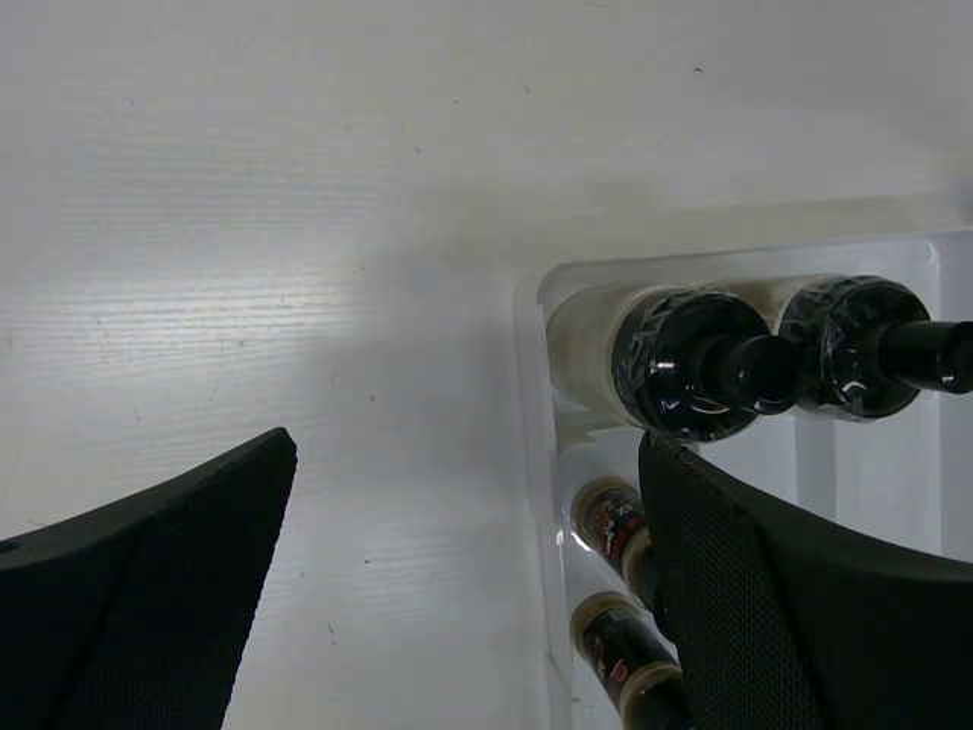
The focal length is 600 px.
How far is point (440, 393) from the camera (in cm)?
31.1
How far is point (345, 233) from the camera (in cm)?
29.4
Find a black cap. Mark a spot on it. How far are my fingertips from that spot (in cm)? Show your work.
Where the fingertips would meet: at (462, 437), depth ≈ 14.9 cm
Black cap: at (928, 356), depth ≈ 19.9 cm
Ahead = object depth - fingertip depth = 19.9 - 14.9 = 5.0 cm
Right of the fingertips ≈ 15.5 cm
Down from the fingertips ≈ -2.1 cm
Distance = √(ahead² + right² + down²) = √(5.0² + 15.5² + (-2.1)²) = 16.4 cm
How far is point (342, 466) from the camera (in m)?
0.31
